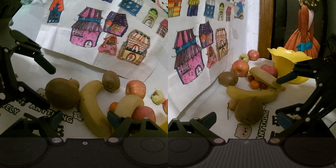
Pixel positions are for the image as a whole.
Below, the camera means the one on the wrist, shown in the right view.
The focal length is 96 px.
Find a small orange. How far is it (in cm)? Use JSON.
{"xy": [254, 84], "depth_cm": 29.4}
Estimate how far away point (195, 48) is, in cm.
17.4
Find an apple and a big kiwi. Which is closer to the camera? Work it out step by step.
Apple: at (253, 55), depth: about 50.6 cm
Big kiwi: at (248, 111), depth: about 17.5 cm
Depths: 17.5 < 50.6
Closer to the camera: big kiwi
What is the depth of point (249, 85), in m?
0.319
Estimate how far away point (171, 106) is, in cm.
13.4
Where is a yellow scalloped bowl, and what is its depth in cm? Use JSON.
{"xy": [288, 61], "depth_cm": 26.8}
